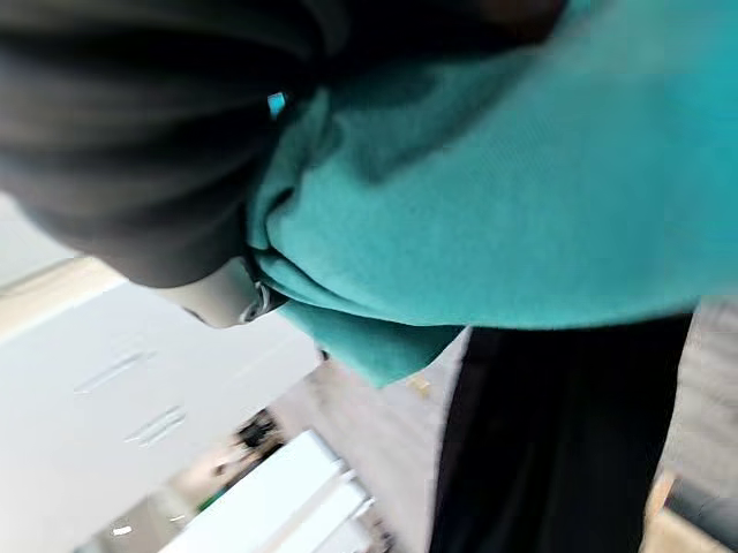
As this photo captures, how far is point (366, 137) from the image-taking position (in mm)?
80

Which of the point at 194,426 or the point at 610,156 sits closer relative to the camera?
the point at 610,156

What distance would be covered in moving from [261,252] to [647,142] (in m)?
0.09

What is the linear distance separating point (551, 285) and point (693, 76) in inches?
1.97

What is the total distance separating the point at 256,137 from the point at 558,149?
0.06 m

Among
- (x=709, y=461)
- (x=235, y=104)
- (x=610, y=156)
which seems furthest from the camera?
(x=709, y=461)

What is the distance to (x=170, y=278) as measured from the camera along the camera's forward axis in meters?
0.08

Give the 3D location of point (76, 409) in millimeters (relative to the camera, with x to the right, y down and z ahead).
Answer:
(-927, 391, 1133)

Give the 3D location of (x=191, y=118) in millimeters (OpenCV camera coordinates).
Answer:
(-25, -26, 52)

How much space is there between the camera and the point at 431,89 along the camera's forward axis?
0.253ft

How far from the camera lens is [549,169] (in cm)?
7.7

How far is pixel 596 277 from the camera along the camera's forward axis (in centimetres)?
8.3

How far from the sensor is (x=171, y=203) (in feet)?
0.20

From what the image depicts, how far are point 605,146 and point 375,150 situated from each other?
50mm

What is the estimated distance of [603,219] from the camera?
0.260 ft

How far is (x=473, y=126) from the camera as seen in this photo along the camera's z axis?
2.98 inches

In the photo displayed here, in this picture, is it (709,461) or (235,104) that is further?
(709,461)

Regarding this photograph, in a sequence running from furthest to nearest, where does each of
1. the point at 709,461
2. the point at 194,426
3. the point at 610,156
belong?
the point at 194,426 > the point at 709,461 > the point at 610,156

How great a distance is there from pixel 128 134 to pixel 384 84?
5.0 cm

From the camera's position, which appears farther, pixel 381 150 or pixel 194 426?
pixel 194 426

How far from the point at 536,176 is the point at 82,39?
81 mm

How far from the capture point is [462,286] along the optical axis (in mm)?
87

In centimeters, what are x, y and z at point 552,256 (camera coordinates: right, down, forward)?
(4.6, -0.8, 8.2)
